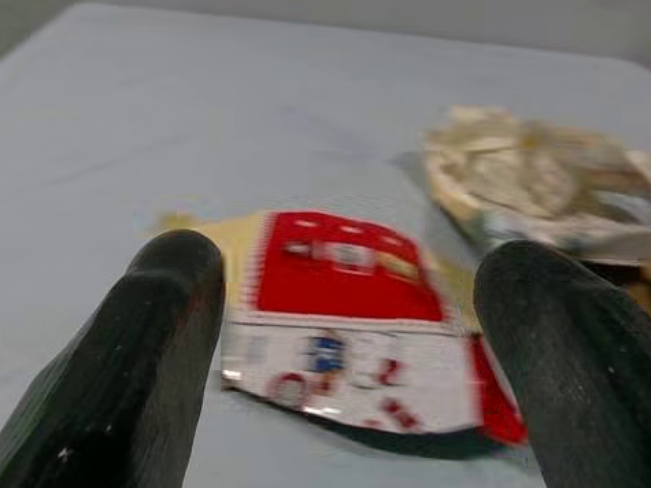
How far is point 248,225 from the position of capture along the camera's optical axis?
0.275 metres

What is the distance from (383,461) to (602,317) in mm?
142

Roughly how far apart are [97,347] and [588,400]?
0.194 ft

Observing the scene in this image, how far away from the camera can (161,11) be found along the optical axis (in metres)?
0.827

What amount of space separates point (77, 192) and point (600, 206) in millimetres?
321

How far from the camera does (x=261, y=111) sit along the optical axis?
45.5cm

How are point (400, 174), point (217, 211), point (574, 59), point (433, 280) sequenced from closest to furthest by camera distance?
point (433, 280)
point (217, 211)
point (400, 174)
point (574, 59)

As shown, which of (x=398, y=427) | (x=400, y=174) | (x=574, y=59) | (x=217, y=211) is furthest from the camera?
(x=574, y=59)

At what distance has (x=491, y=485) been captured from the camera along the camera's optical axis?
19.6 cm

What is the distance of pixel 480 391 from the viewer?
0.202 metres

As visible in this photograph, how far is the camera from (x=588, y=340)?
0.071 m

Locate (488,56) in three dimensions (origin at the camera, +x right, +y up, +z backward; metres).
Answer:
(0.238, 0.274, -0.804)

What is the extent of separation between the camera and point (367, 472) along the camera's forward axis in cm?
19.3

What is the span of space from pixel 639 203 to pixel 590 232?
12.2cm

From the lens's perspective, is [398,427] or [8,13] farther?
[8,13]

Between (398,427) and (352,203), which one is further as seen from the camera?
(352,203)

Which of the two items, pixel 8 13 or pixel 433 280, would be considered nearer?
pixel 433 280

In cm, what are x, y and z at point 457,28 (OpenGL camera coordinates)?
(20.4, 33.5, -84.8)

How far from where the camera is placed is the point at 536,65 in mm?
798

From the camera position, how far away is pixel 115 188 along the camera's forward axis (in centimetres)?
32.5

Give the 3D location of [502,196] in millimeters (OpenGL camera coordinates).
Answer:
(113, 31, -356)

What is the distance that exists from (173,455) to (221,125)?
0.373m

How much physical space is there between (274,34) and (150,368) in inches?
31.38
